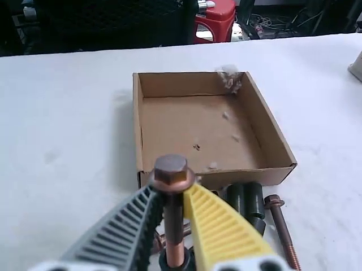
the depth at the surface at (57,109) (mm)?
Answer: 378 mm
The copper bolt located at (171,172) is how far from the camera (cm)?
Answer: 11.4 cm
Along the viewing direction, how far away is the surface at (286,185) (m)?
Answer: 0.325 m
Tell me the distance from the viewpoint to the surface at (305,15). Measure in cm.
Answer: 189.8 cm
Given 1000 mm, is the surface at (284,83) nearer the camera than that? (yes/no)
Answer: yes
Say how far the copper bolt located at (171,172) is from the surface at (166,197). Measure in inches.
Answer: 0.6 in
